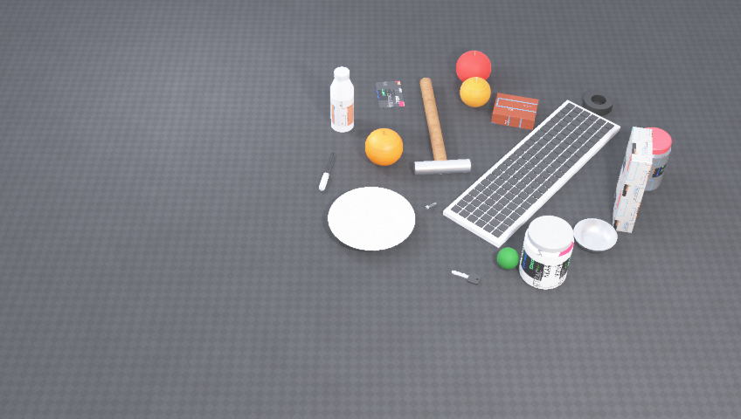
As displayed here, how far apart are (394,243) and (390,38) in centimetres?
64.9

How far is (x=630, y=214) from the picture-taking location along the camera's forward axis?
183.3cm

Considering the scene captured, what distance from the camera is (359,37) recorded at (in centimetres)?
228.2

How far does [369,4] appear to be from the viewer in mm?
2371

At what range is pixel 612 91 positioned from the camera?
2157 millimetres

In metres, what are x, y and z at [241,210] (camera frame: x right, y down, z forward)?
(-0.247, 0.003, 1.896)

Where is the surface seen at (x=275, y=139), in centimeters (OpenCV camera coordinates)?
(-19.5, -14.5, 203.8)

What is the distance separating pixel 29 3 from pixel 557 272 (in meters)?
1.431

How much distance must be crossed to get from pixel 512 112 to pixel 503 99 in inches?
1.75

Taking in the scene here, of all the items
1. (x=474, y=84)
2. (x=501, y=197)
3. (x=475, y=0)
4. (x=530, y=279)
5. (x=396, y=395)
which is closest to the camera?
(x=396, y=395)

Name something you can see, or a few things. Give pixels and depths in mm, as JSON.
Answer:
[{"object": "bowl", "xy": [595, 235], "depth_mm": 1857}]

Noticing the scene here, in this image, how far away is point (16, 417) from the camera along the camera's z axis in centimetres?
157.7

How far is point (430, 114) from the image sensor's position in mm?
2059

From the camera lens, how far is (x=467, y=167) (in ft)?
6.421

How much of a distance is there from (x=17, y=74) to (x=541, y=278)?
123.1 cm

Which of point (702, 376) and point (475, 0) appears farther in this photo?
point (475, 0)

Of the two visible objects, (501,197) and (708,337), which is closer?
(708,337)

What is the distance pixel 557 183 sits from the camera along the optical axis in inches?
76.25
